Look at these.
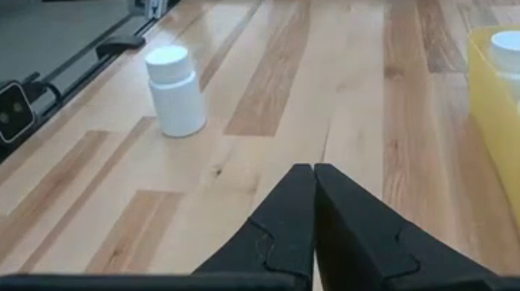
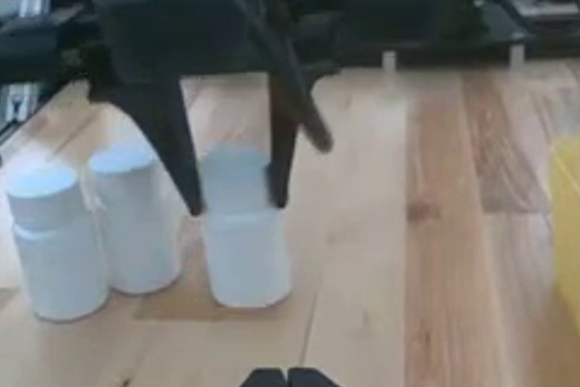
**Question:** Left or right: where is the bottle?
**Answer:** Left

